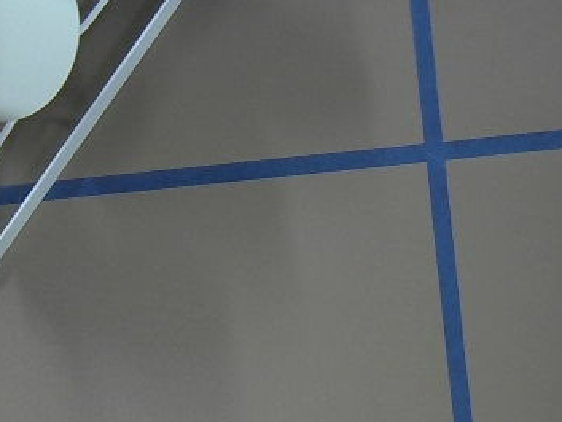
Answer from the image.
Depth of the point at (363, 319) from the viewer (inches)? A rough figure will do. The camera is 15in from the point at (363, 319).
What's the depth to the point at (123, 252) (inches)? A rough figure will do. The depth is 16in.
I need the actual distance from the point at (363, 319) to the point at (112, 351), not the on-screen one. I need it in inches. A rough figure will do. Looks like 5in.
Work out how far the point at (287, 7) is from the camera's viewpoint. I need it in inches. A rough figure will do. 16in.
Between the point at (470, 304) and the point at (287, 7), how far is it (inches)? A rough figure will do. That's roughly 7in.
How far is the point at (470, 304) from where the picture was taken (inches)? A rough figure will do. Roughly 15in from the viewpoint.
